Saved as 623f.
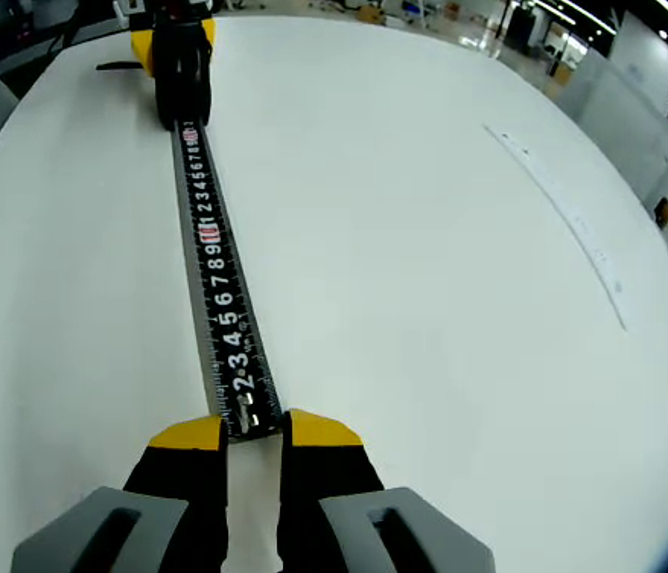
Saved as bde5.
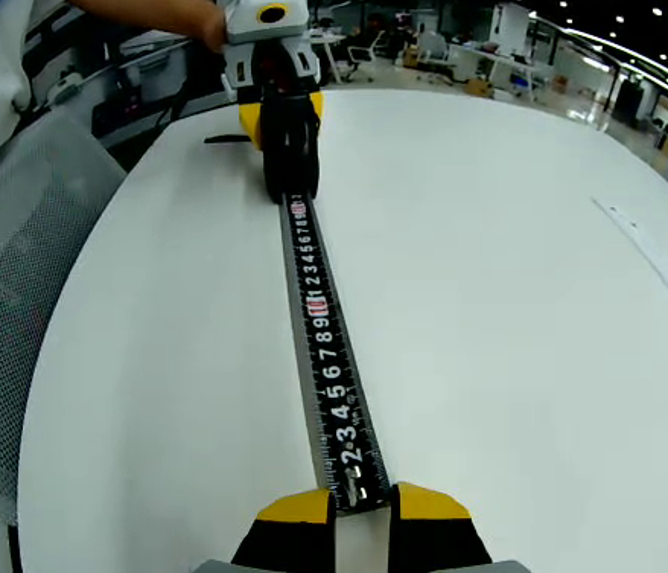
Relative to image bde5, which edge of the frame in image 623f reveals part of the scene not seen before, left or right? Right
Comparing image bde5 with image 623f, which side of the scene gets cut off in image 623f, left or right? Left
